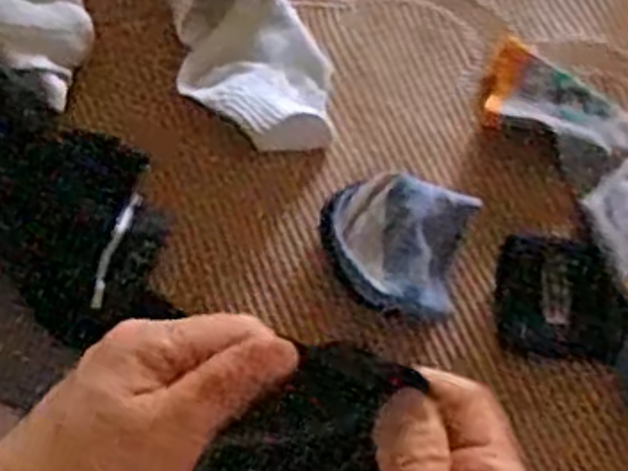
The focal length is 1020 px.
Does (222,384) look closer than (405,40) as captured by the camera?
Yes

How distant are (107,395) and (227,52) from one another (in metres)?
0.337

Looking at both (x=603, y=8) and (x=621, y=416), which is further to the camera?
(x=603, y=8)

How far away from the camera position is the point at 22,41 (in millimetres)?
605

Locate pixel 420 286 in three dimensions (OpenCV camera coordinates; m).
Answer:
(0.060, 0.029, 0.587)

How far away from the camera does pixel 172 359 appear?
1.151 ft

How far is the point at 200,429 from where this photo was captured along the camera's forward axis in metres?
0.339

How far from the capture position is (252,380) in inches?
13.35

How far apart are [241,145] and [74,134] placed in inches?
4.08

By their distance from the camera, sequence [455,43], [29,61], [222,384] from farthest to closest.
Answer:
[455,43], [29,61], [222,384]

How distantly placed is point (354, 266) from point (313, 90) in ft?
0.398

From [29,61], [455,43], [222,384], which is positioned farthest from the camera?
[455,43]

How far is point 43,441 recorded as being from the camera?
0.339 meters

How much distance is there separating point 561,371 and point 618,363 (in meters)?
0.032

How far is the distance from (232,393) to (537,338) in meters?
0.314

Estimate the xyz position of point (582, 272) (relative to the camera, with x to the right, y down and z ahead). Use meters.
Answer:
(0.155, 0.021, 0.608)

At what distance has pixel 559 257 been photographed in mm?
609

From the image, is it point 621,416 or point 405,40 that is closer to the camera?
point 621,416

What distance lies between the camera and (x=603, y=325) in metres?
0.604

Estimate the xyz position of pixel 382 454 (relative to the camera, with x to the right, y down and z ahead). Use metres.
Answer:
(0.023, 0.073, 0.348)

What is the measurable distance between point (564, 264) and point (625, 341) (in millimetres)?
54

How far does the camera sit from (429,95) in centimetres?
66.7

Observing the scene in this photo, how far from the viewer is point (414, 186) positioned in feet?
1.977
